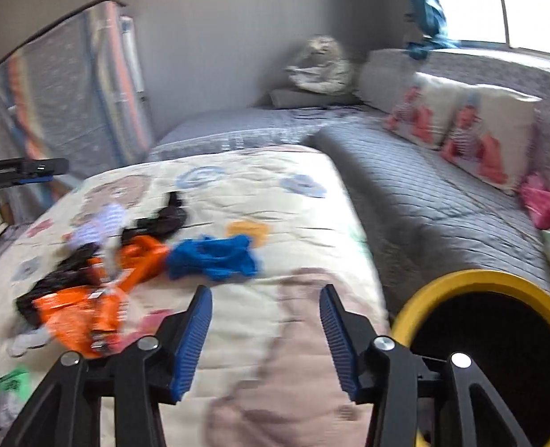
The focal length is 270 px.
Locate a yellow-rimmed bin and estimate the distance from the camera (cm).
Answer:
[485, 283], 26.2 cm

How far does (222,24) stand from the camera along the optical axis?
6.004 feet

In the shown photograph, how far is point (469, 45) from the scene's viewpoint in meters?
1.143

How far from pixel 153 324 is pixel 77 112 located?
212.8 cm

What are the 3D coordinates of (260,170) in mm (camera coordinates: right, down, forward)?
(-27, -103, 527)

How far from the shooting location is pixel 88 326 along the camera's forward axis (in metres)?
0.199

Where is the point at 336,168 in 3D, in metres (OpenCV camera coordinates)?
(0.252, -0.221, 1.081)

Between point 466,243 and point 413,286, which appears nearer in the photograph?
point 466,243

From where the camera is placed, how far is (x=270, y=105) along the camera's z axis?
2192 millimetres

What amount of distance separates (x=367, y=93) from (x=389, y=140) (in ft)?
3.313

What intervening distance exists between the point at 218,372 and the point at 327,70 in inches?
87.76

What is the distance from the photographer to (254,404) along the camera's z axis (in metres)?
0.164

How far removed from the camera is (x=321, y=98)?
6.388 ft

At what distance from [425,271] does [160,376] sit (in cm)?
62.3

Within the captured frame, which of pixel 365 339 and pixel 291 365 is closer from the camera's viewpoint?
pixel 365 339

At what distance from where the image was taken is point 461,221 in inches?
21.14

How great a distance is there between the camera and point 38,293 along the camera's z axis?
22.8 centimetres

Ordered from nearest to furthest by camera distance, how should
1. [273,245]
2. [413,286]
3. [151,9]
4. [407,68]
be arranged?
[273,245]
[413,286]
[407,68]
[151,9]
